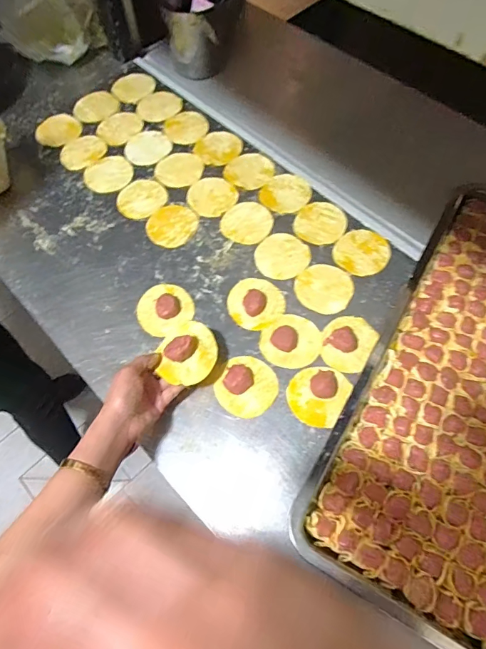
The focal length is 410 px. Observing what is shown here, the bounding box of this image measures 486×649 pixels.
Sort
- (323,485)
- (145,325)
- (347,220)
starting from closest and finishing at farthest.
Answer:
(323,485) → (145,325) → (347,220)

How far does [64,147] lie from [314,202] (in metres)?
0.471

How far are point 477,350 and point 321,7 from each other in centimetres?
96.4

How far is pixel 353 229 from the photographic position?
2.178 feet

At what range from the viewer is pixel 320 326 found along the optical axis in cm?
59.1

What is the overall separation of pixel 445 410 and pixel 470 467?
0.068 meters

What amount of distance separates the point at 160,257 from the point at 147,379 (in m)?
0.219

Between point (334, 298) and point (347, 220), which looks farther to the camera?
point (347, 220)

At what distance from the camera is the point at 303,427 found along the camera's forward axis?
1.753 feet

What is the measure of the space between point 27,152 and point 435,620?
3.011 feet

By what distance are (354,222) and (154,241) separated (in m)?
0.325

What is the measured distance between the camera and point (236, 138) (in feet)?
2.497

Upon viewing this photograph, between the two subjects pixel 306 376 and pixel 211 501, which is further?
pixel 306 376

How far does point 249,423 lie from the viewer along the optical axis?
0.540m

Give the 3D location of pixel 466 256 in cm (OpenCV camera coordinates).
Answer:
(32.2, -9.8, 59.6)

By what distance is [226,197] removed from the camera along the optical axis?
0.700 m

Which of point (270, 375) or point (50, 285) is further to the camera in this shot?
point (50, 285)

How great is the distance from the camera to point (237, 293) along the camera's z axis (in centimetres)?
62.1

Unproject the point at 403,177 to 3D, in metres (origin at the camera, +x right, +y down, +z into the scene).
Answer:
(0.316, -0.290, 0.814)

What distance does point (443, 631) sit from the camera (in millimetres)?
411

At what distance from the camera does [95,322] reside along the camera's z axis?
60.9 cm

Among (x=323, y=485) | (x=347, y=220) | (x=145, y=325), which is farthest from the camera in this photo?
(x=347, y=220)

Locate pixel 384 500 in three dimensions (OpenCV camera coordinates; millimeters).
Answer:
(159, 197, 463)
